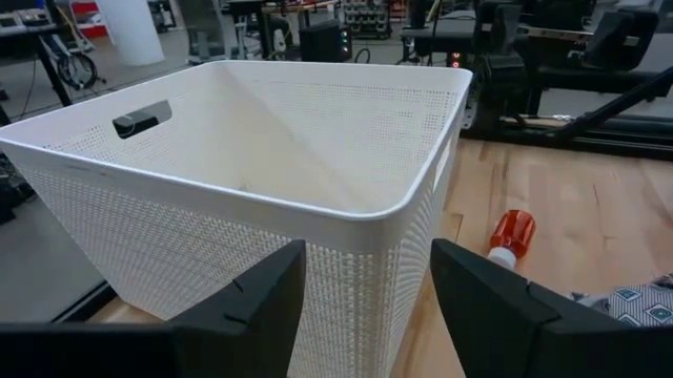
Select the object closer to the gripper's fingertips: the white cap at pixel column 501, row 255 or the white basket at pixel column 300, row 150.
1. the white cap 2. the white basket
1
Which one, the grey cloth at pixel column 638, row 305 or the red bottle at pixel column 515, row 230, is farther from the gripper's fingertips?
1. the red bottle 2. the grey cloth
1
